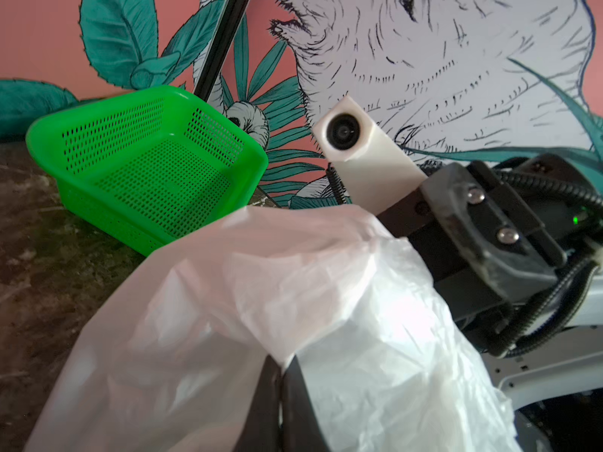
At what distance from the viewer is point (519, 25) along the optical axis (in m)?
0.469

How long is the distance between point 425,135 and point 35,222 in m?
0.697

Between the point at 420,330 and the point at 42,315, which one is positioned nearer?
the point at 420,330

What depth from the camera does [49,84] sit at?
14.34 inches

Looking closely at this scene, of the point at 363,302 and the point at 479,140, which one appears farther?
the point at 479,140

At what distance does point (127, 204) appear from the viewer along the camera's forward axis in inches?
15.26

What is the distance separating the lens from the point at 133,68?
475 millimetres

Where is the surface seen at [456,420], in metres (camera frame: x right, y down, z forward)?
(0.049, 0.058, 0.088)

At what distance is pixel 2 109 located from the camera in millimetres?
330

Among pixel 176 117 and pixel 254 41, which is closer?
pixel 176 117

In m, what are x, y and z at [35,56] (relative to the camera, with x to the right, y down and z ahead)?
(-0.389, -0.233, 0.327)

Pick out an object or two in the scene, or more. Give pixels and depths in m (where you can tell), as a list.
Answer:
- green basket (109, 133): 0.385 m
- plastic bag (312, 313)

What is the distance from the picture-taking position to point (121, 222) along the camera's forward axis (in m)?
0.299

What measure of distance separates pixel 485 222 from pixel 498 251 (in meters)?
0.012

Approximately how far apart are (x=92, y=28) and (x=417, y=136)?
63.9 cm

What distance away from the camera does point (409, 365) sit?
0.292 feet

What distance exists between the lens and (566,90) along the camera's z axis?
1.600 feet

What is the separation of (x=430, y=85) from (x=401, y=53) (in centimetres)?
8.5
